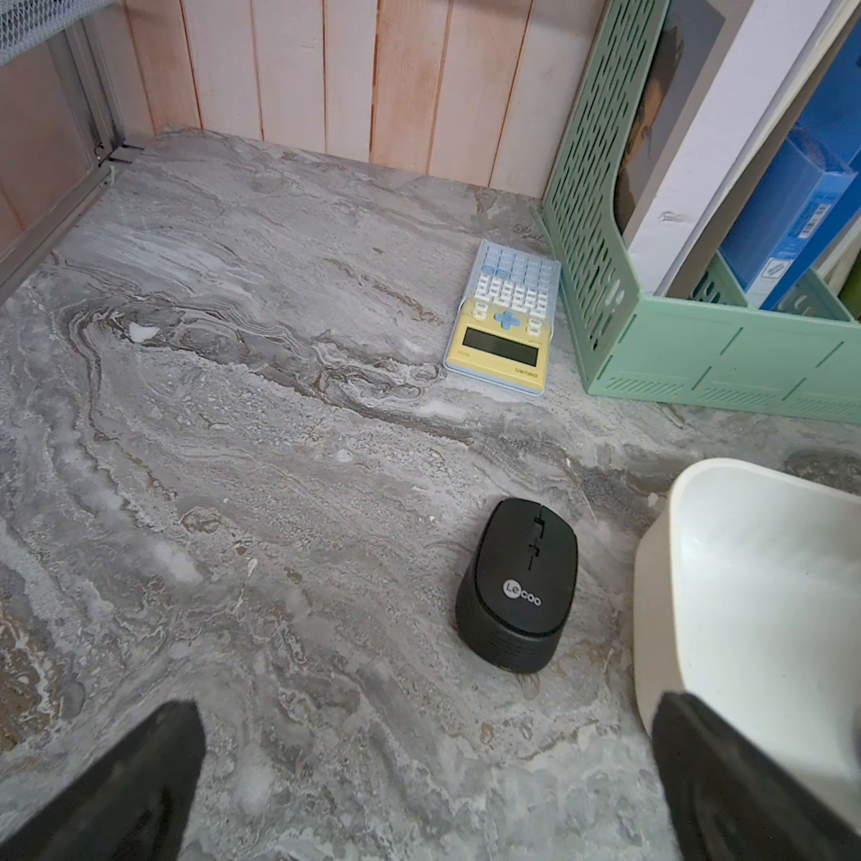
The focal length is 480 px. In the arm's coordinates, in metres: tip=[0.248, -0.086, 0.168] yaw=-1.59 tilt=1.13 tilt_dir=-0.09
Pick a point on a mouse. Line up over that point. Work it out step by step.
Mouse: pixel (514, 599)
Going straight down, the gripper lands at: (376, 783)
Offset right in the image ≈ 0.064 m
Offset up in the image ≈ 0.071 m
Image right, in the arm's axes = (cos(yaw), sin(yaw)) = (cos(-1.59), sin(-1.59)) = (-0.019, -1.000)
Image up, in the arm's axes = (-sin(yaw), cos(yaw)) = (1.000, -0.019)
Move = offset right × image right + offset up × image up = 0.064 × (-0.019, -1.000) + 0.071 × (1.000, -0.019) = (0.070, -0.065) m
Goal = tip + move = (0.248, -0.086) + (0.070, -0.065) = (0.318, -0.151) m
Length of the move = √(0.070² + (-0.065)²) = 0.096 m
Lined up before moving (within 0.02 m)? 0.096 ≥ 0.02, so no
